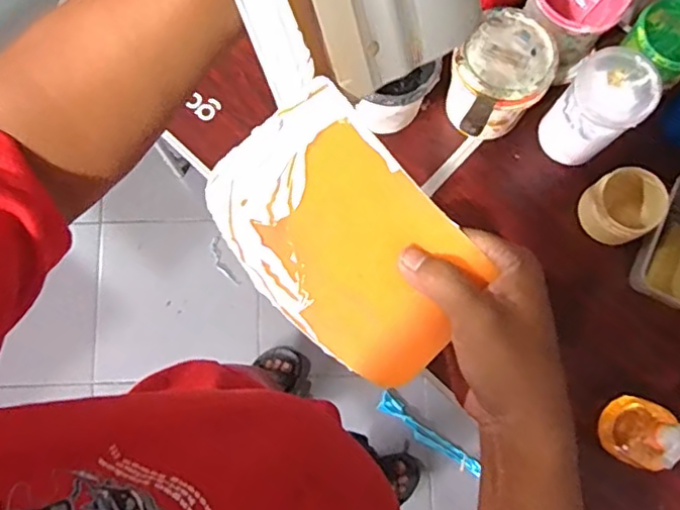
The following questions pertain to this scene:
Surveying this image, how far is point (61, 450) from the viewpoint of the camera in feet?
0.969

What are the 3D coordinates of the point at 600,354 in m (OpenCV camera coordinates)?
(0.341, 0.131, 0.786)

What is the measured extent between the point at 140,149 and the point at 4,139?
0.229ft

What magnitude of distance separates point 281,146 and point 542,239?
606 millimetres

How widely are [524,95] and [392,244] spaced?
0.495 meters

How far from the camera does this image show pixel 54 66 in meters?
0.303

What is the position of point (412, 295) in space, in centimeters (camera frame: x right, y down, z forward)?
(3.8, 2.1, 31.3)

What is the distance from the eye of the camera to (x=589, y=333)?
794 mm

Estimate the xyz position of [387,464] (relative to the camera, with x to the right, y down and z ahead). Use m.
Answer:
(0.110, 0.483, 1.386)

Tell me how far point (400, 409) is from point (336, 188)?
1193 millimetres

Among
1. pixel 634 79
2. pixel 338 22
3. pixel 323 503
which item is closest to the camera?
pixel 338 22

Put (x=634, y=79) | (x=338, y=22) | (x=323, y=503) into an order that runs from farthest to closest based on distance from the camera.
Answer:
(x=634, y=79)
(x=323, y=503)
(x=338, y=22)

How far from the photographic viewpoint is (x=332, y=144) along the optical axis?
311mm

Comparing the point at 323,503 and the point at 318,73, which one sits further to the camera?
the point at 323,503

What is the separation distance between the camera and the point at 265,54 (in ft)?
0.935

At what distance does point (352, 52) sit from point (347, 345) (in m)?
0.150

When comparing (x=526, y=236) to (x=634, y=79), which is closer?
(x=634, y=79)

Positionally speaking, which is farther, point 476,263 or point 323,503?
point 323,503

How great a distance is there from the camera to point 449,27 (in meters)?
0.323

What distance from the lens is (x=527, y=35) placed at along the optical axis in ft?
2.477

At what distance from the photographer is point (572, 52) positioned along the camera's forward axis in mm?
824

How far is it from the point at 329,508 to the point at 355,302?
0.499 ft

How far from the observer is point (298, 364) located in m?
1.432
